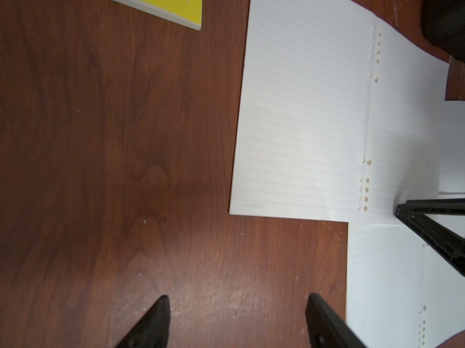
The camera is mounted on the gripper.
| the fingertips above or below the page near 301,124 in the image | below |
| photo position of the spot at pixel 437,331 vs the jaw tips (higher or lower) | lower |
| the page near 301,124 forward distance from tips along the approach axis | 12.6 centimetres |
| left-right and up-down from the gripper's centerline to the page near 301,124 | right: 5.5 centimetres; up: 4.9 centimetres |
